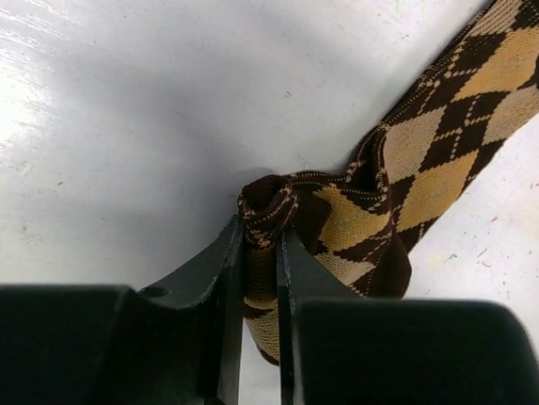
Does the TCP fall short of the argyle sock after 0.11 m along its heading?
no

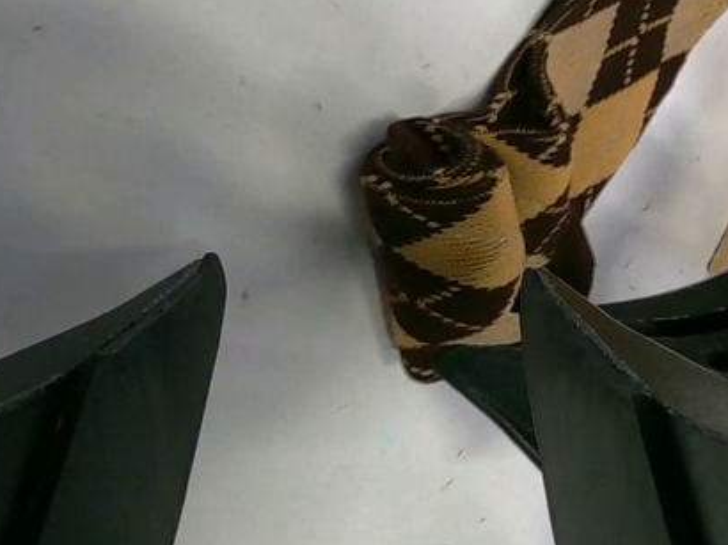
Does the TCP fall short of the sock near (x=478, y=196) after 0.01 m along its heading?
yes

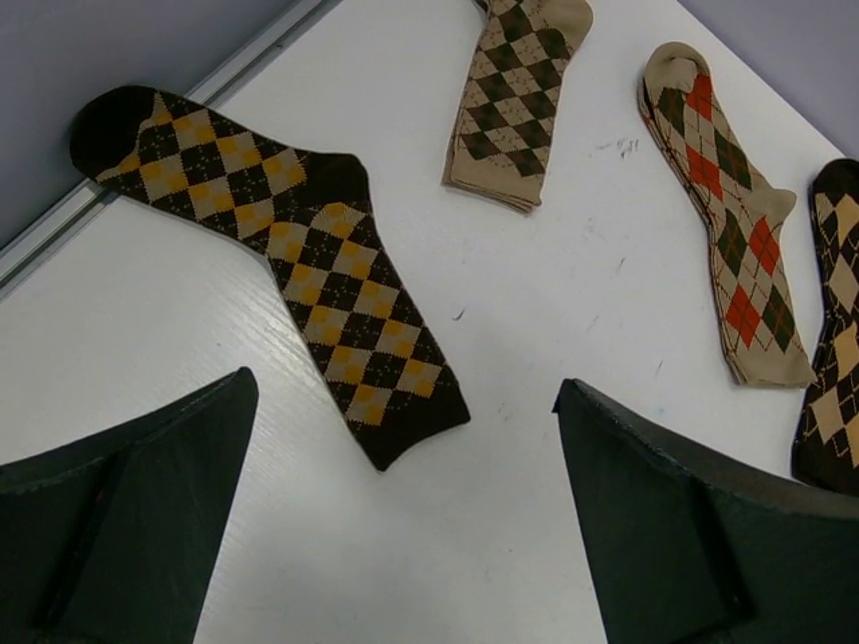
Does the TCP fall short of the brown-and-yellow argyle sock near (x=153, y=146) after 0.09 m along its heading?
yes

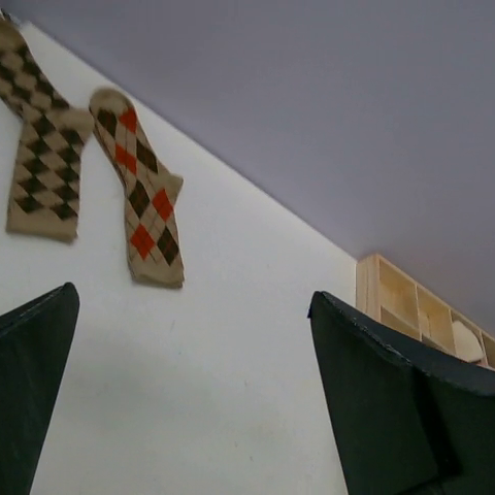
Does the TCP fall short of the brown-and-tan argyle sock near (x=42, y=208) after 0.48 m along its heading?
no

